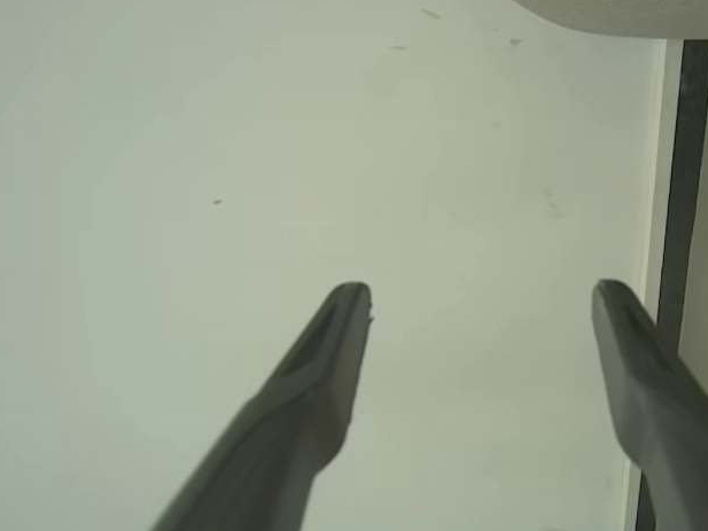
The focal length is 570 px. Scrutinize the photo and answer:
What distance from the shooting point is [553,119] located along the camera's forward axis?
0.621m

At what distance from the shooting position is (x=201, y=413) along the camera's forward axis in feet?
2.567

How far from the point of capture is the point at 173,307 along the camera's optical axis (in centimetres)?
72.6

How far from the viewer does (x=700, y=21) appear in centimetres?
25.7

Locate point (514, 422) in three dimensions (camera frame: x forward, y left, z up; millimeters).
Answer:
(787, -232, -231)

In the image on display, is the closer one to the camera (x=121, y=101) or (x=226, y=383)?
(x=121, y=101)

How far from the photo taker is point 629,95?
0.606m

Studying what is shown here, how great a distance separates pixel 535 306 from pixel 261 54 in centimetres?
43.7

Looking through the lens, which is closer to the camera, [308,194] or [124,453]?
[308,194]

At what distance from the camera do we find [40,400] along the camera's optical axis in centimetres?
77.4

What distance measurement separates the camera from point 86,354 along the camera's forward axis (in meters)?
0.749

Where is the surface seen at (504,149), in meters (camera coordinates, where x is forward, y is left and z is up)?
(0.637, -0.174, 0.138)

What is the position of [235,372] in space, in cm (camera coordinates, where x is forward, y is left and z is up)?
(75.9, 14.3, -13.4)

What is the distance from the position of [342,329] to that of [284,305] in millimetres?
626

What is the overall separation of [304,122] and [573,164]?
313mm

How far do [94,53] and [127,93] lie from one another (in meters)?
0.044

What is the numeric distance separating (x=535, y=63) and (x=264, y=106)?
0.296m

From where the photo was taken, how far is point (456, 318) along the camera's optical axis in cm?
72.4

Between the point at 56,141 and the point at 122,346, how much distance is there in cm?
24.3

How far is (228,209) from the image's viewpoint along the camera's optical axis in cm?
67.7

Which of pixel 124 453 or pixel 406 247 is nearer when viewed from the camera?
pixel 406 247
